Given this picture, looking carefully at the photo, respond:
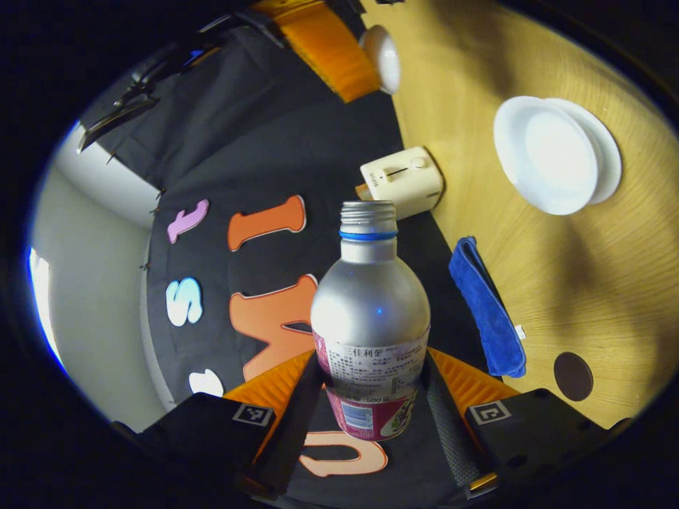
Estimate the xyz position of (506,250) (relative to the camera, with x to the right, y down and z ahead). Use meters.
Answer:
(0.253, -0.008, 0.277)

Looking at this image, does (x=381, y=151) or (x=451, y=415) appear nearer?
(x=451, y=415)

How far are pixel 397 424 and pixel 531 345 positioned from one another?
29.7 centimetres

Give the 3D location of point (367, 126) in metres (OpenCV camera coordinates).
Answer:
(0.069, -0.427, 0.565)

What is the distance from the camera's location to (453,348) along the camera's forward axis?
44.3 centimetres

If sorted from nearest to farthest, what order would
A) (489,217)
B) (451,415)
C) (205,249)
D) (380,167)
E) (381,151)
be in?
(451,415)
(489,217)
(380,167)
(381,151)
(205,249)

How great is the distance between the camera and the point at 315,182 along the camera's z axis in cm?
62.3

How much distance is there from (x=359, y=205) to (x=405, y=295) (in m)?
0.048

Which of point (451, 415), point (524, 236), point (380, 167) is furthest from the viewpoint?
point (380, 167)

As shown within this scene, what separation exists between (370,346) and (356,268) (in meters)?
0.039

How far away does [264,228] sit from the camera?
64.8cm

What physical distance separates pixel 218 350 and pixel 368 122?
92.5 centimetres

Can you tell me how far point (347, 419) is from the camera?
110 millimetres

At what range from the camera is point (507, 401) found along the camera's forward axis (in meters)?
0.053

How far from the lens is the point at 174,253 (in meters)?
0.784

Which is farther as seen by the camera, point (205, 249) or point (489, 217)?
point (205, 249)

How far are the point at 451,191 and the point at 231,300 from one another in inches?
27.11

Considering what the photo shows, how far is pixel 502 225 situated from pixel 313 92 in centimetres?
74.6

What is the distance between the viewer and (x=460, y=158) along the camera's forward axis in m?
0.313

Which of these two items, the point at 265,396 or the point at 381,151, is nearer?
the point at 265,396

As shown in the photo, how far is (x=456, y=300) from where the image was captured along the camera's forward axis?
1.638 feet

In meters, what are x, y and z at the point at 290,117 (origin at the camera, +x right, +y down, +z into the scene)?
(-0.180, -0.510, 0.611)

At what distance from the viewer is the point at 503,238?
276 millimetres
